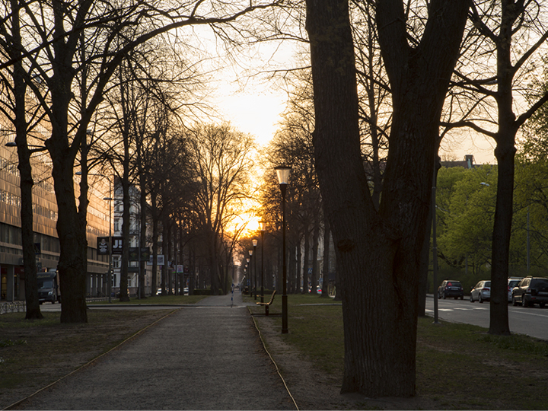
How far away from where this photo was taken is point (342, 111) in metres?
7.52

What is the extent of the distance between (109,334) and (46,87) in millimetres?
7569

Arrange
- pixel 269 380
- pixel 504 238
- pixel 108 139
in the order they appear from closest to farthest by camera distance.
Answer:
pixel 269 380
pixel 504 238
pixel 108 139

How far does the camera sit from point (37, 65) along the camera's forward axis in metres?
17.4

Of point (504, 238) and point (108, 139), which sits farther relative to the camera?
point (108, 139)

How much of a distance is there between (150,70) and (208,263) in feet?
193

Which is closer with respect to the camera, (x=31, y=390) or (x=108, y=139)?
(x=31, y=390)

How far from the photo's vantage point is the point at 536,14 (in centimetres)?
1109

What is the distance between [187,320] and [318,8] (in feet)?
49.6

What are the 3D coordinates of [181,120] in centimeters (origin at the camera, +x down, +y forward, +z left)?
(-224, 1698, 244)

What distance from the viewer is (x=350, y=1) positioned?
9.46 meters

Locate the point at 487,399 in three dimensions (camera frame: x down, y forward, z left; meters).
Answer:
(2.22, 7.28, -2.44)

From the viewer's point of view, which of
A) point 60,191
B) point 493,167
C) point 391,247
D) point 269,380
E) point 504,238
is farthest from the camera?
point 493,167

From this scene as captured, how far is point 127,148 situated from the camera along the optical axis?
33.2 metres

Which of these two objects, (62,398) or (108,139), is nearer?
(62,398)

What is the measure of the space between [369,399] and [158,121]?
70.0 feet

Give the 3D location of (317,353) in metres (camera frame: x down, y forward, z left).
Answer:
(2.67, 11.53, -0.79)

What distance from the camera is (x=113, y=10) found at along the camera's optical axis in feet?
37.5

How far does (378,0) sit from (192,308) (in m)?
24.3

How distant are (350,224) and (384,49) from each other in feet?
7.20

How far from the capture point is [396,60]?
7.56 m

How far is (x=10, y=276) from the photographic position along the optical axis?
5900cm

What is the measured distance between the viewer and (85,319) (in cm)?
2025
